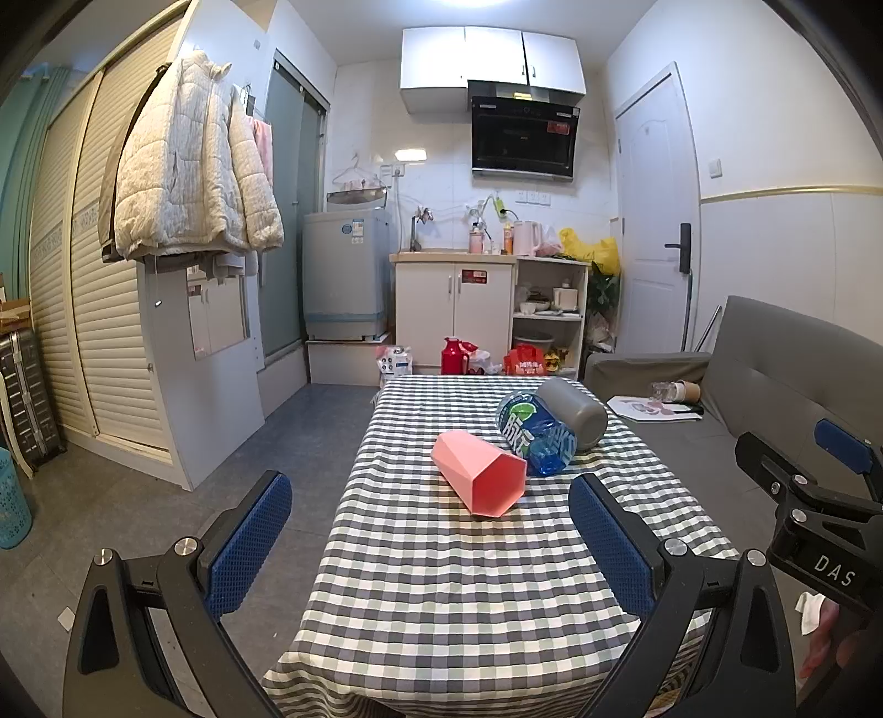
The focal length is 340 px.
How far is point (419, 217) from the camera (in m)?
2.16
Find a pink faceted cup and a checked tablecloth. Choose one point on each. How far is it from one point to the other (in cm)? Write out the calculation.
Pink faceted cup: at (479, 474), depth ≈ 28.6 cm
Checked tablecloth: at (442, 580), depth ≈ 23.3 cm
Gap in the image plane ≈ 8.2 cm
Depth gap = 28.6 - 23.3 = 5.3 cm
Distance = √(gap in the image plane² + depth gap²) = √(8.2² + 5.3²) = 9.8 cm
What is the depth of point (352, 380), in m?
2.13
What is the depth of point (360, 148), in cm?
209.3
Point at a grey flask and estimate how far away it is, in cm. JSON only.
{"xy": [574, 412], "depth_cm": 40.1}
